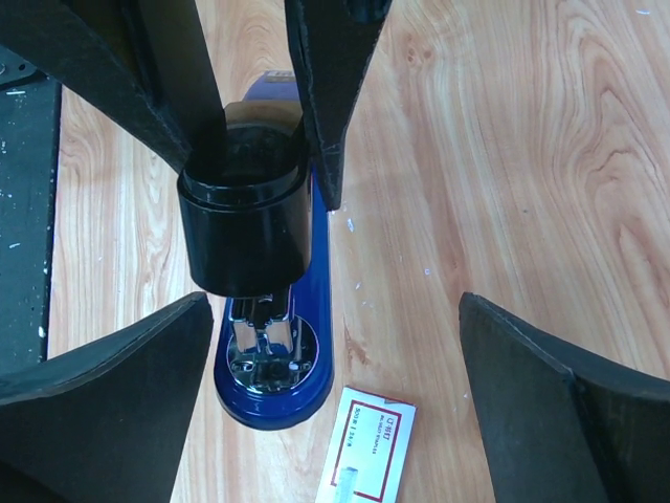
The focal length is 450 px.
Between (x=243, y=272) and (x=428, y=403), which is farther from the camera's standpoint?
(x=428, y=403)

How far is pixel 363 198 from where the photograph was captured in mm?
275

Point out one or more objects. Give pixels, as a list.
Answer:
- silvery strip (345,485)

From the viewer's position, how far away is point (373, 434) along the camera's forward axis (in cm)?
22.7

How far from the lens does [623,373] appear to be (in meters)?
0.081

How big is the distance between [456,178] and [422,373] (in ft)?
0.375

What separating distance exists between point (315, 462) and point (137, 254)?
0.175 m

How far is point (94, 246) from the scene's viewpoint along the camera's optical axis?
1.008 ft

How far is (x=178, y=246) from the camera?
294mm

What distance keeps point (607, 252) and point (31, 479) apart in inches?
10.20

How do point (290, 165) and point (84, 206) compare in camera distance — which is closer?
point (290, 165)

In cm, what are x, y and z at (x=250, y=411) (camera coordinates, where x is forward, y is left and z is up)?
(12.2, 2.3, -4.4)

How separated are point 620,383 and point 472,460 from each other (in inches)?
6.90

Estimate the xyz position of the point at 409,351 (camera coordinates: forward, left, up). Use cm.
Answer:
(24.6, -4.1, -5.5)

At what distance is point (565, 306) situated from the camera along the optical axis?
235 mm

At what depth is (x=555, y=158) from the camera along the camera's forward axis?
25.7 cm

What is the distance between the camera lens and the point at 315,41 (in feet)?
0.254

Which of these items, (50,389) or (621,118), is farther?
(621,118)
